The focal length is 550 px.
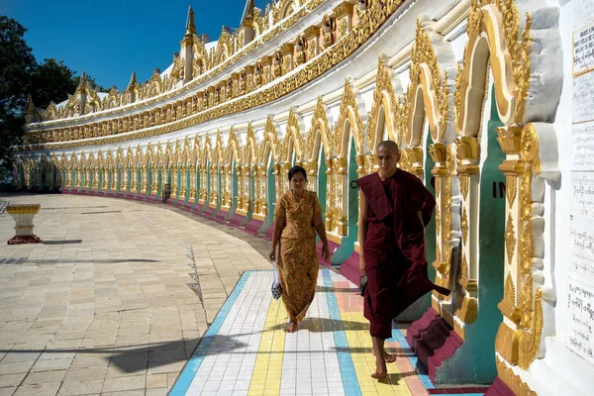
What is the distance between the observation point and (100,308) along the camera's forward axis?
682 centimetres

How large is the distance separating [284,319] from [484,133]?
324 cm

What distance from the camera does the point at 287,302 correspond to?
19.0 ft

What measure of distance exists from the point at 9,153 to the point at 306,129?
45.3 m

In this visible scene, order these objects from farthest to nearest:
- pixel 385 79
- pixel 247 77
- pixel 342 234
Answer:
pixel 247 77 > pixel 342 234 > pixel 385 79

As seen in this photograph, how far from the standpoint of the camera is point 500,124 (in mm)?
4148

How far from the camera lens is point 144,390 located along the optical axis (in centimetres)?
425

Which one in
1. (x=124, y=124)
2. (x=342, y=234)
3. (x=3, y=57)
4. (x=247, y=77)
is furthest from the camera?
(x=3, y=57)

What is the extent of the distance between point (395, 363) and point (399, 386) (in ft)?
1.69

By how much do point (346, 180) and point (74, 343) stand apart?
5.29m

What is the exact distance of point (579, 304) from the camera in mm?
2686

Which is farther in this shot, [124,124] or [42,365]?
[124,124]

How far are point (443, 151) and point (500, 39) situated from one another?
4.85 ft

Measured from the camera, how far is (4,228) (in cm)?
1755

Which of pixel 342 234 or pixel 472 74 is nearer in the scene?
pixel 472 74

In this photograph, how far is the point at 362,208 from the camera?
176 inches

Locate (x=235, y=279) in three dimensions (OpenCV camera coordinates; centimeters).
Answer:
(-97, 128, 870)

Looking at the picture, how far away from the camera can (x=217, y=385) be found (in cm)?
433

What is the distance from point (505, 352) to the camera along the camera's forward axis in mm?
3357

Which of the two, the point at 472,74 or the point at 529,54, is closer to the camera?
the point at 529,54

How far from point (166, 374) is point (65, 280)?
15.6 ft

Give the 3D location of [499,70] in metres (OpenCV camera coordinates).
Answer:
(1.28, -0.81, 3.51)

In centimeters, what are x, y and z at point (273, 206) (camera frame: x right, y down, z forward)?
(-61, 22, 1465)
